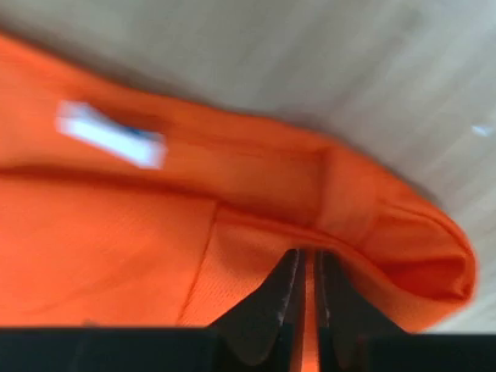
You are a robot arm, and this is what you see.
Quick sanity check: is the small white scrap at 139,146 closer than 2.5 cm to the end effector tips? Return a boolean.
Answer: false
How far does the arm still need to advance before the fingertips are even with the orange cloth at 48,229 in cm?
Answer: approx. 1.1 cm
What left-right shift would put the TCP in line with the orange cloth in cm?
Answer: left 8.6 cm
